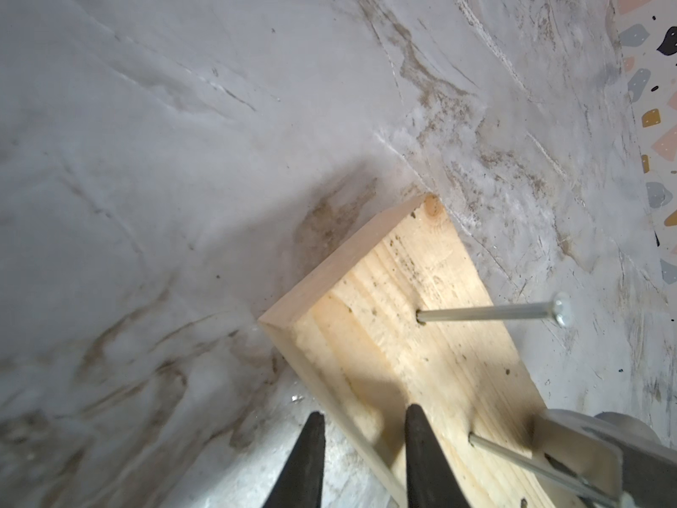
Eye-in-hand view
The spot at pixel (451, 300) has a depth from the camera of 10.8cm.
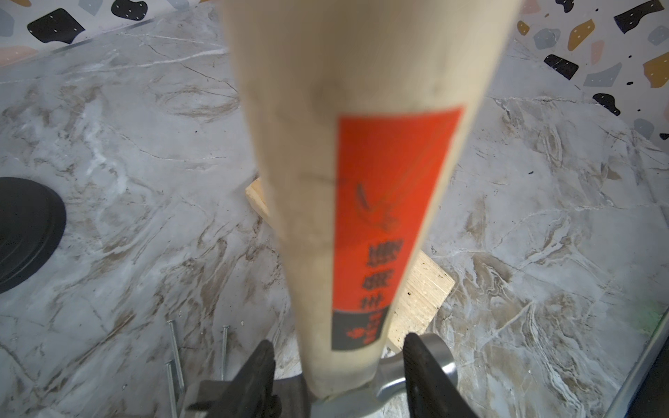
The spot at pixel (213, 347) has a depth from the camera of 21.2cm.
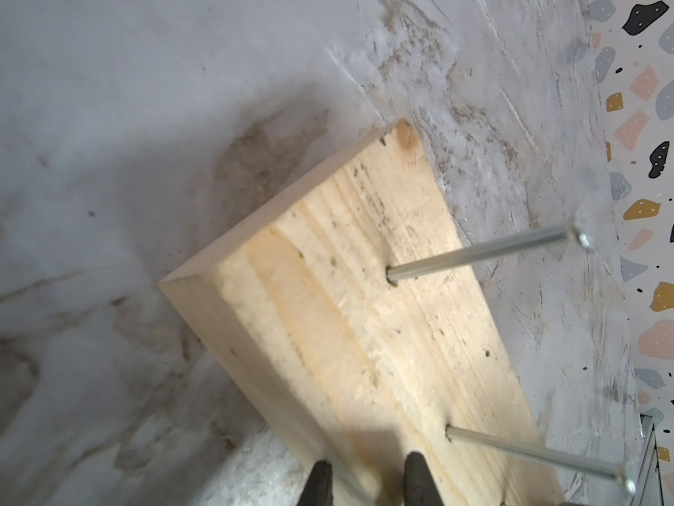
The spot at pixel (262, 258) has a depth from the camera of 7.2cm.
